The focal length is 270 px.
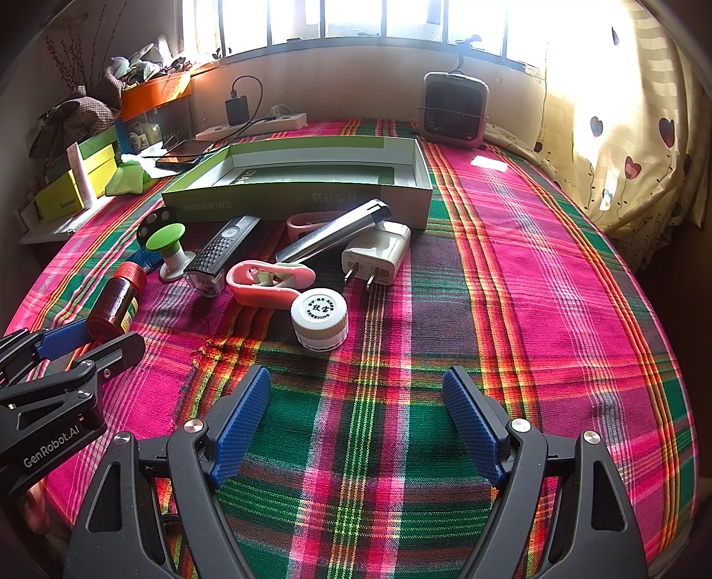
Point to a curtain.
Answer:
(622,133)

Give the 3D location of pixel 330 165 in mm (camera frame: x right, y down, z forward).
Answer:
(-28, -160, 299)

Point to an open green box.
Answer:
(311,178)

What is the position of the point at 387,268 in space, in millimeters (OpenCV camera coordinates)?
(19, -17, 154)

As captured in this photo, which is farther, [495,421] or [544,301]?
[544,301]

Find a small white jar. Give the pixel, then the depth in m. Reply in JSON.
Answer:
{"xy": [320, 317], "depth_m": 0.125}

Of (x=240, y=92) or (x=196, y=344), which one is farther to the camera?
(x=240, y=92)

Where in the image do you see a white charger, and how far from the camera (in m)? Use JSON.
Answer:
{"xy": [378, 255], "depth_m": 0.153}

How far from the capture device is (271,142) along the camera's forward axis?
293 mm

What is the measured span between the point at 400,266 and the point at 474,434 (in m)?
0.121

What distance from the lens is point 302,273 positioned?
15.1 centimetres

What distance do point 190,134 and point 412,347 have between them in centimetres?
84.4

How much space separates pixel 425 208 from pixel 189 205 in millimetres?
203

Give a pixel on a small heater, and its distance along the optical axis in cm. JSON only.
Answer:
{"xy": [454, 109], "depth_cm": 35.0}

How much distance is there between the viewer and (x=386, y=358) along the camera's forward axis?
5.14 inches

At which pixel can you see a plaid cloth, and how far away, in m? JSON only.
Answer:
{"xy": [511, 289], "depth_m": 0.162}

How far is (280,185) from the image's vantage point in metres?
0.188

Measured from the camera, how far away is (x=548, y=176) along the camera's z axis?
386mm

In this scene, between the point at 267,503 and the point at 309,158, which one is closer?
the point at 267,503

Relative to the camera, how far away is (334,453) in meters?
0.099

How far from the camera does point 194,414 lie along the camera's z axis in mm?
106

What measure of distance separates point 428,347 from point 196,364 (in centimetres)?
12.2

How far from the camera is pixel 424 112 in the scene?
37.3 centimetres
